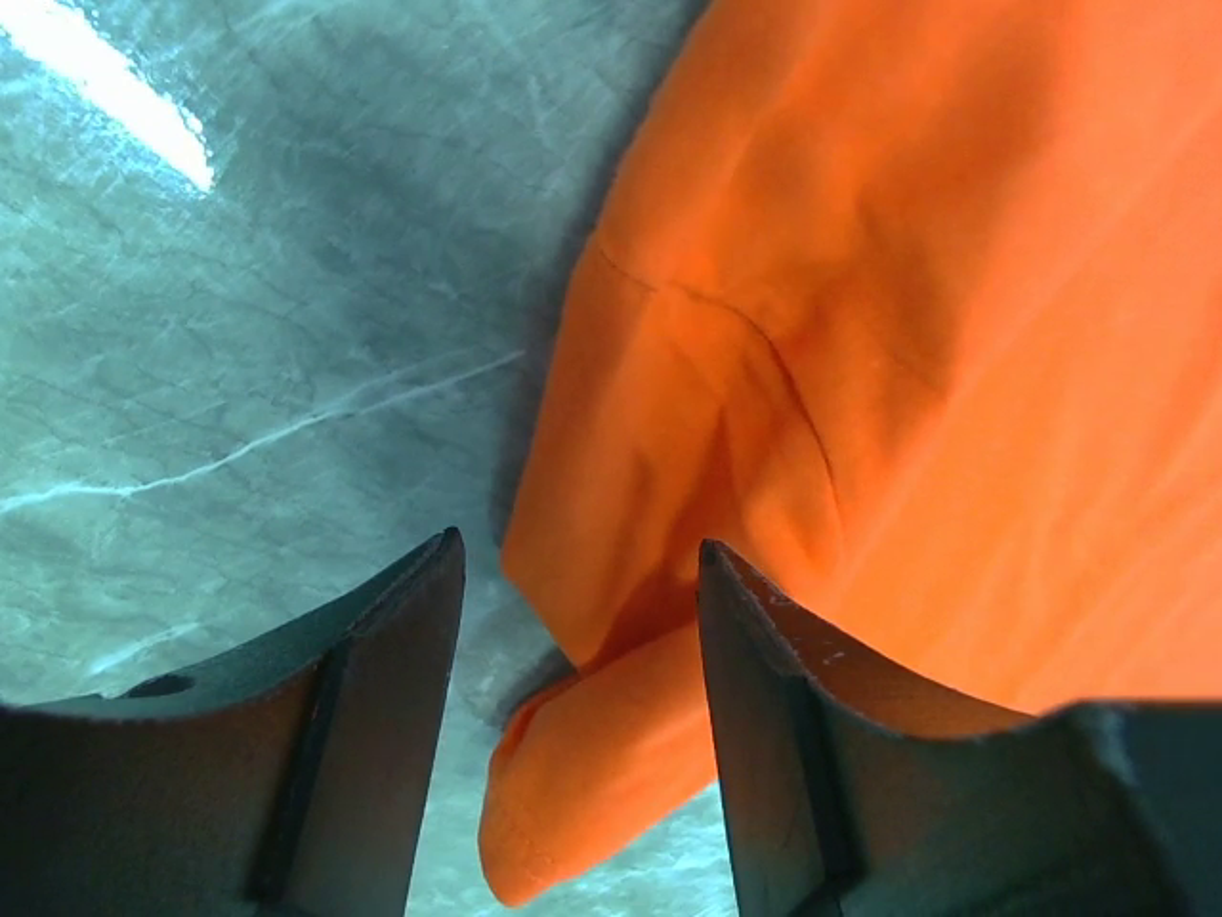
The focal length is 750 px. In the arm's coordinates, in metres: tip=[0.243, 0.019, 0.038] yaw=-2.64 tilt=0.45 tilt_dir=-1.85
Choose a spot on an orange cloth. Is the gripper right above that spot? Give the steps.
Orange cloth: at (892, 329)
Going straight down, the gripper lands at: (554, 498)
Error right in the image ≈ 0.066 m
Error up in the image ≈ 0.038 m
Image right, in the arm's axes = (cos(yaw), sin(yaw)) = (cos(-2.64), sin(-2.64)) = (-0.877, -0.481)
Image up, in the arm's axes = (-sin(yaw), cos(yaw)) = (0.481, -0.877)
Move = error right × image right + error up × image up = 0.066 × (-0.877, -0.481) + 0.038 × (0.481, -0.877) = (-0.040, -0.065) m
Goal = tip + move = (0.243, 0.019) + (-0.040, -0.065) = (0.203, -0.046) m
Length of the move = √((-0.040)² + (-0.065)²) = 0.076 m
Lined up (within 0.02 m)? 0.076 ≥ 0.02, so no
